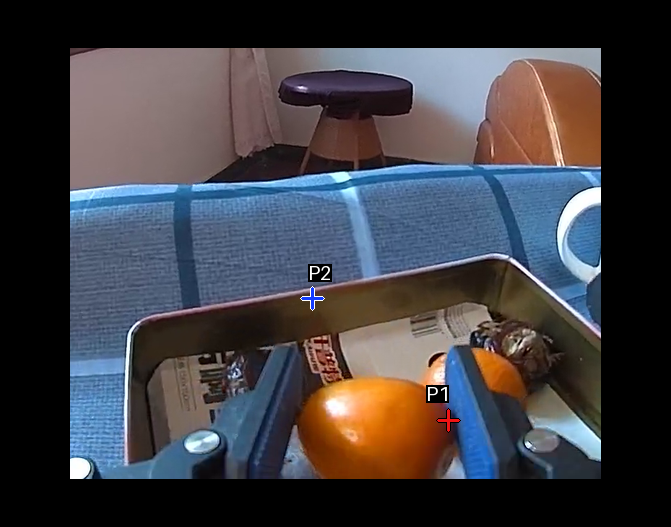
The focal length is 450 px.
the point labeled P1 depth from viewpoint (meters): 0.10
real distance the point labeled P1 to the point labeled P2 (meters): 0.12
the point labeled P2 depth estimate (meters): 0.21
